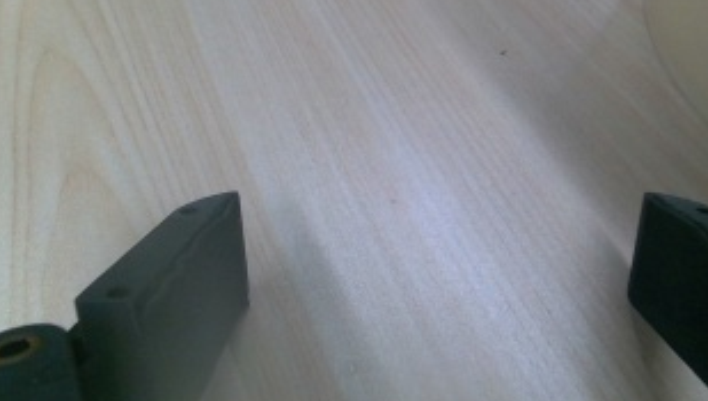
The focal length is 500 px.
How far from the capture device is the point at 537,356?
9.4cm

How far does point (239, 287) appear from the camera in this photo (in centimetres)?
10.0

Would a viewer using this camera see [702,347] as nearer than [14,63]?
Yes

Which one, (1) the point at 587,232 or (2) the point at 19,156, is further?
(2) the point at 19,156

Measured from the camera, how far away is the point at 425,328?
0.324ft

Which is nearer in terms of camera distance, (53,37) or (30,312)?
(30,312)

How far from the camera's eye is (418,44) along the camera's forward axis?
135 mm

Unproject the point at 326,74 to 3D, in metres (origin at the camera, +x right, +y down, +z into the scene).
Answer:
(-0.007, -0.033, 0.132)

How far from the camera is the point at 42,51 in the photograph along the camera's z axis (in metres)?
0.143

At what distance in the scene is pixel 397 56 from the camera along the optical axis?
133 mm

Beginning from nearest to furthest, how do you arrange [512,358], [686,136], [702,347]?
[702,347]
[512,358]
[686,136]

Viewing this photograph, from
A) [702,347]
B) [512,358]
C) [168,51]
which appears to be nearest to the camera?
[702,347]

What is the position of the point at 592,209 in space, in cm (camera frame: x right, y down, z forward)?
(5.4, 0.2, 10.8)

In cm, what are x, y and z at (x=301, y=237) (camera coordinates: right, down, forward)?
(-1.1, 0.8, 11.0)

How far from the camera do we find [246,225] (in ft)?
0.366

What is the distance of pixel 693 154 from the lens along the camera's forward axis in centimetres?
11.2

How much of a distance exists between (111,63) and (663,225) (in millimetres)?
138

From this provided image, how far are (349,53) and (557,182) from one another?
64 millimetres

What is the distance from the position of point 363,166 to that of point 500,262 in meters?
0.038

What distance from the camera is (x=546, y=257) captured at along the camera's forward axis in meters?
0.103

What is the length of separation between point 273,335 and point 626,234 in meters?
0.078

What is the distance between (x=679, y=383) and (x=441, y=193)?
0.060m

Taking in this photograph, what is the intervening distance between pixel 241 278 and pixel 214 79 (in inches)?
2.32
